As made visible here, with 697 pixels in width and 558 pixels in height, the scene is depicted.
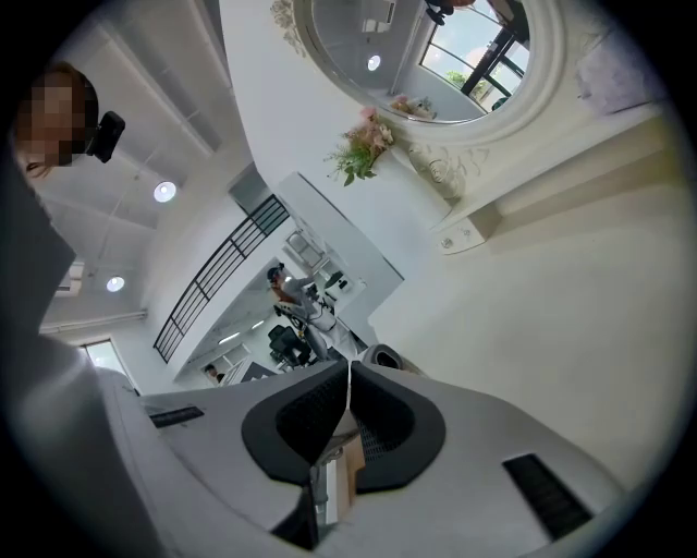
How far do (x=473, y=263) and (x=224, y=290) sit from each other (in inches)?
172.21

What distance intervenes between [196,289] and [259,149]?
3.67 metres

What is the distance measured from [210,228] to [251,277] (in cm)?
187.4

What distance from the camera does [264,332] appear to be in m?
4.23

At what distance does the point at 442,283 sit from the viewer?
334 mm

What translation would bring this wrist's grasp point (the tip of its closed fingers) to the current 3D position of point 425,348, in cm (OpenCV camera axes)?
(12.4, 5.3, 12.1)

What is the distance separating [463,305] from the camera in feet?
0.74

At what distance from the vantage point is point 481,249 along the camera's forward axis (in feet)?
0.94

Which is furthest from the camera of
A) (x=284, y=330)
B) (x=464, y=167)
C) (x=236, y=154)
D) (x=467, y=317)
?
(x=236, y=154)

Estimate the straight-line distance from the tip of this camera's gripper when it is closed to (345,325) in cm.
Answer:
116.2

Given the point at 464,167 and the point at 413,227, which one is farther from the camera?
the point at 413,227

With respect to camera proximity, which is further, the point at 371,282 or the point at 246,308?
the point at 246,308

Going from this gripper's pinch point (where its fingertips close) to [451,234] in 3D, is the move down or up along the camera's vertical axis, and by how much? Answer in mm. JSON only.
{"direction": "up", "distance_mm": 157}

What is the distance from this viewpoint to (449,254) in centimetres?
41.2

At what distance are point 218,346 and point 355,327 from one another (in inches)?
205.47

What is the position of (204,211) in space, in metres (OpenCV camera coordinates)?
(-3.868, -1.784, 3.397)

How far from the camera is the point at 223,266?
3.39m

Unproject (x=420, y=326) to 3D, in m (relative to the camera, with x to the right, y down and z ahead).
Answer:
(0.133, 0.088, 0.283)

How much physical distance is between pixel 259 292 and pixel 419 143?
14.962 ft

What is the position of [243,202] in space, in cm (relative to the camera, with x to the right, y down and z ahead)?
(-267.5, -194.2, 355.5)

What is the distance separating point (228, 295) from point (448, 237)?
426.5cm

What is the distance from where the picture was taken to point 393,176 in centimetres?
37.6

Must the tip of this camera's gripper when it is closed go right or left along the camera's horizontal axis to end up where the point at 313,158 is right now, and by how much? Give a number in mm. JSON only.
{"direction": "left", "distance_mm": 206}

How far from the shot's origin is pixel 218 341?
400.2cm

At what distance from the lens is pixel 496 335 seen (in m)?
0.14

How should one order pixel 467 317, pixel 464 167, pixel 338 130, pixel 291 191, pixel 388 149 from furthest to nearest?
pixel 291 191 → pixel 338 130 → pixel 388 149 → pixel 464 167 → pixel 467 317

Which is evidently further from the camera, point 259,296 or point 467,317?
point 259,296
